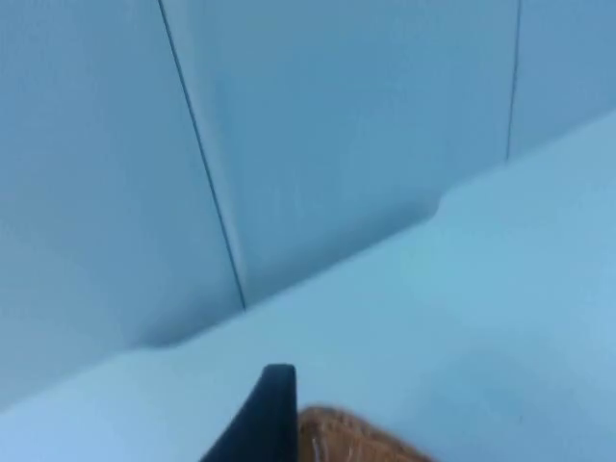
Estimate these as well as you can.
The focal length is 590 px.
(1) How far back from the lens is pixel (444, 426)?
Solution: Somewhere near 19 inches.
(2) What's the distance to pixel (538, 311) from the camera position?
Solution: Close to 23 inches.
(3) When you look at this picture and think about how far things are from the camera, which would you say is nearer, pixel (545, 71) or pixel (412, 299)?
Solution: Pixel (412, 299) is nearer the lens.
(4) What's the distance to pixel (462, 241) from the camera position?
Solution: It's roughly 27 inches from the lens.
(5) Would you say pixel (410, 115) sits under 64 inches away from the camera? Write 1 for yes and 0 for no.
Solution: 1
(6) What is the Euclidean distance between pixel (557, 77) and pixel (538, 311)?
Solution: 14 inches or so.
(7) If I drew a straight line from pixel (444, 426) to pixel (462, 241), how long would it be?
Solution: Around 10 inches, point to point.
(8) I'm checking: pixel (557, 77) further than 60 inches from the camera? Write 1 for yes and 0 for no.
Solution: 0
